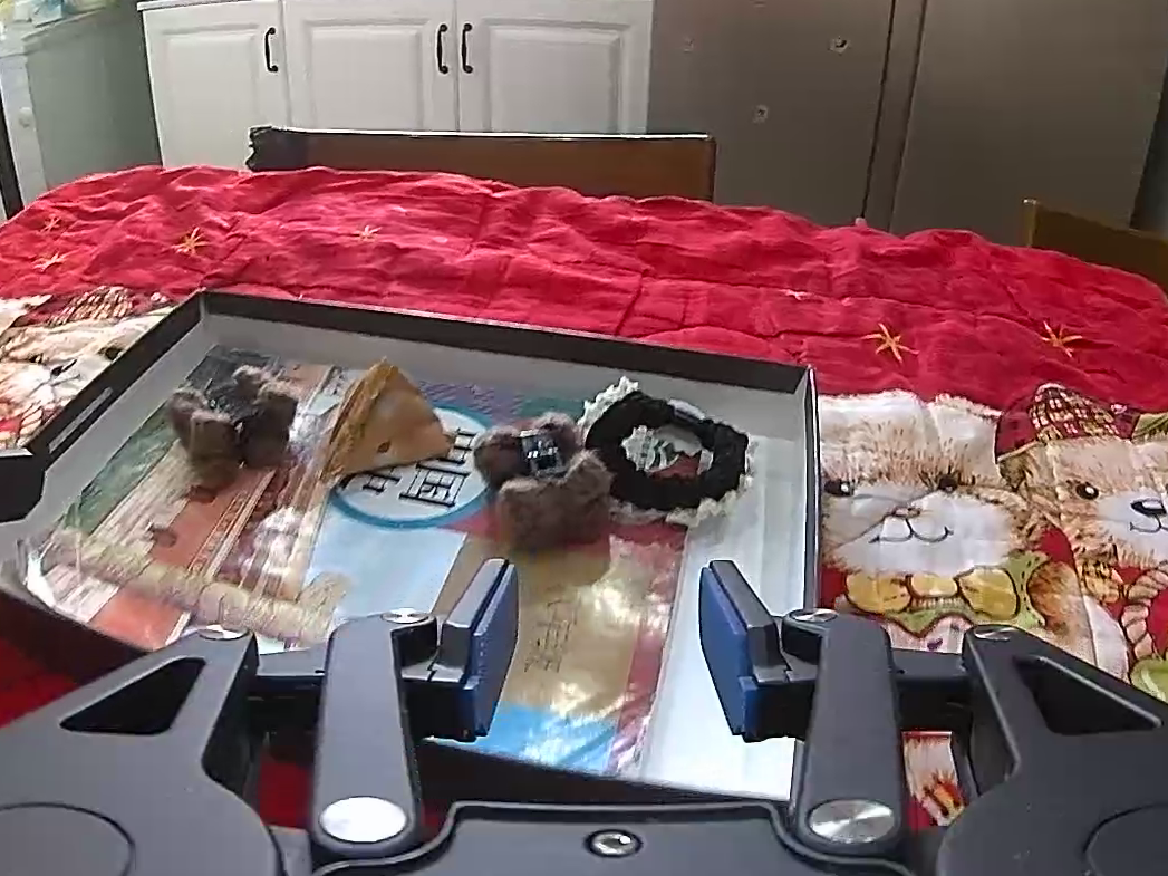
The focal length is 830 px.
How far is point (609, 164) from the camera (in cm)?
72.5
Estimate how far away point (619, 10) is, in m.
1.619
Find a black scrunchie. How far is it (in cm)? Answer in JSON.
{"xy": [638, 412], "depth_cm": 33.6}
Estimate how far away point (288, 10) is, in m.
1.715
